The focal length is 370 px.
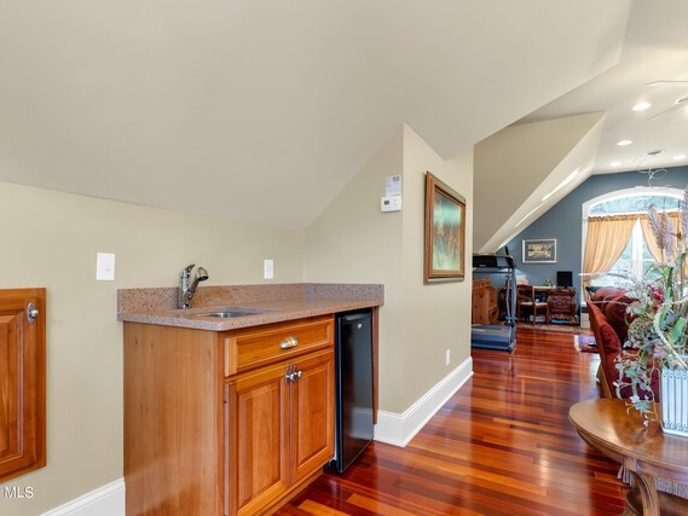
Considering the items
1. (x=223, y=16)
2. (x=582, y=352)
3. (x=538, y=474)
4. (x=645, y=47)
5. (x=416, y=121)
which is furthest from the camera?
(x=582, y=352)

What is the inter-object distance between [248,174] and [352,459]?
5.45 feet

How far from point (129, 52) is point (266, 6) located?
0.49 metres

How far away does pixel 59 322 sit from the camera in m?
1.47

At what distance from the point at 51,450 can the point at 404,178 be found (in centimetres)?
212

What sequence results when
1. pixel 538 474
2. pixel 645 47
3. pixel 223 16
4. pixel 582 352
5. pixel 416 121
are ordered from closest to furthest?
pixel 223 16 < pixel 538 474 < pixel 416 121 < pixel 645 47 < pixel 582 352

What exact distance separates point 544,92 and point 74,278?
3.02 m

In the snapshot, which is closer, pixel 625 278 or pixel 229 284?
pixel 625 278

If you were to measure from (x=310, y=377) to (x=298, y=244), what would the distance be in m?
1.10

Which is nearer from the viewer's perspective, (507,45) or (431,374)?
(507,45)

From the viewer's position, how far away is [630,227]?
7.11 metres

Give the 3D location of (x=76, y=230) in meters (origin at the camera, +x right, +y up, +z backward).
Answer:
(-1.07, 0.11, -1.52)

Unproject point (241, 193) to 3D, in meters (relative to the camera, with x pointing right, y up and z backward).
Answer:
(-0.56, 0.35, -2.05)

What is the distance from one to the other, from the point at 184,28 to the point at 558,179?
538cm

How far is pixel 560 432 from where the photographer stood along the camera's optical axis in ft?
8.07

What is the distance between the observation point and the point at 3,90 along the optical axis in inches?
45.7

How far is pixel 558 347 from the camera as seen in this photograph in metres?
5.10

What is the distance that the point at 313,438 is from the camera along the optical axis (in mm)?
1801

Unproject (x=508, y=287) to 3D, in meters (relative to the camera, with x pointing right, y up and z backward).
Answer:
(2.78, -0.49, -6.14)

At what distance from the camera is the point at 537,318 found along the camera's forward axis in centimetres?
745

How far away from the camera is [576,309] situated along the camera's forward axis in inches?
276

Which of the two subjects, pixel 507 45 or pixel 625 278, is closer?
pixel 625 278

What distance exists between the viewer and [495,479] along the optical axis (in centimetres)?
190
